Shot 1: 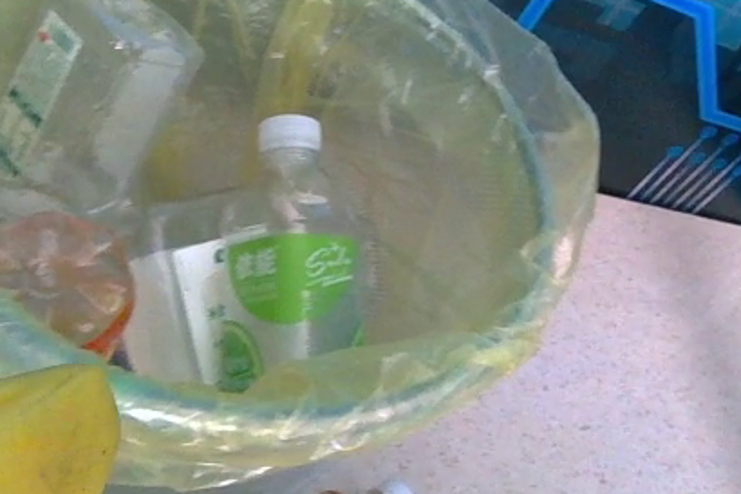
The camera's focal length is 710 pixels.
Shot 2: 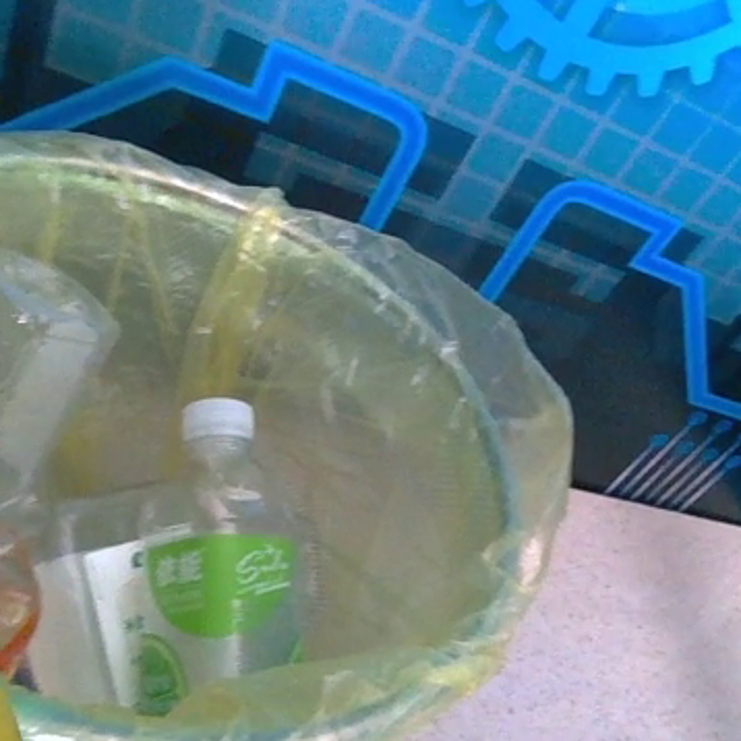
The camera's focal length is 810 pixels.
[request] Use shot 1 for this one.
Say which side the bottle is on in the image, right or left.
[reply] Left
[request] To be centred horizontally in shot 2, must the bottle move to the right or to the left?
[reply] Right
